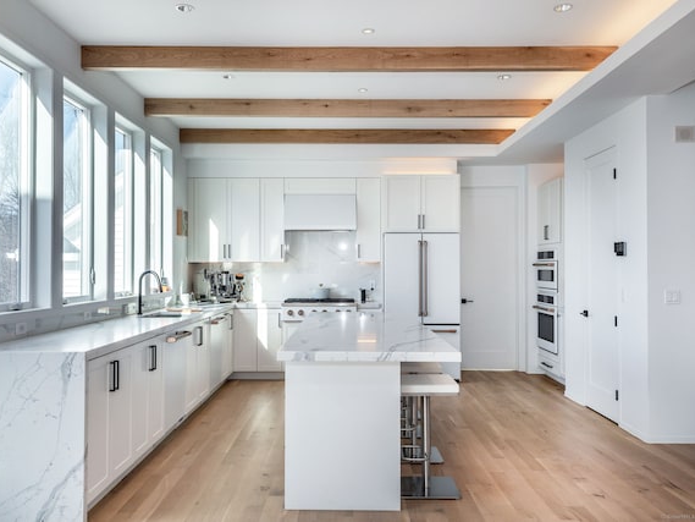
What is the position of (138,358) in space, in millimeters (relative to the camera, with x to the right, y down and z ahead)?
(-1290, 603, 3222)

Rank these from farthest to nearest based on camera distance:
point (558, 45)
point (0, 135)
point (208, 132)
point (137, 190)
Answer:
point (208, 132)
point (137, 190)
point (558, 45)
point (0, 135)

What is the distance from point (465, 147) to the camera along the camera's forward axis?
6017mm

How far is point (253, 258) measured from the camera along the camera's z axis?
6.14 m

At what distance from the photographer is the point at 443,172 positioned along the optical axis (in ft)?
20.3

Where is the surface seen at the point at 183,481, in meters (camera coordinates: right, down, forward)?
(-0.99, 1.32, 3.15)

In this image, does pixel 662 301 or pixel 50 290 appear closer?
pixel 50 290

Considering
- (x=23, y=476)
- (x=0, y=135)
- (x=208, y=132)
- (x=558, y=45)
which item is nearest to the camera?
(x=23, y=476)

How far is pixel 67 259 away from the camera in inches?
140

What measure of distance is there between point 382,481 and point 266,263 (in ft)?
13.4

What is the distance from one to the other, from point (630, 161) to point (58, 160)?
13.5 feet

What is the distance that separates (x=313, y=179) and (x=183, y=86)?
6.68 feet

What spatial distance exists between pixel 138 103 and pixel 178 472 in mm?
3139

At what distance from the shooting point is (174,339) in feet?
12.4

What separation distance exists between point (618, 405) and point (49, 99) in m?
4.70

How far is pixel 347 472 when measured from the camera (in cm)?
273

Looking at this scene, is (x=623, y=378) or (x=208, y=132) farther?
(x=208, y=132)

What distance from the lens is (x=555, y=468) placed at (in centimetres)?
335

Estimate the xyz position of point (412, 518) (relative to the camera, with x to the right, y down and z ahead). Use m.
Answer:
(0.33, 1.30, 2.66)

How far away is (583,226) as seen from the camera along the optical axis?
4.96 m

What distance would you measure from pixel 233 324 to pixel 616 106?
169 inches

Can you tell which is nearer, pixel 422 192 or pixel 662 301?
pixel 662 301

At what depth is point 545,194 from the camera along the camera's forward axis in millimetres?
6143
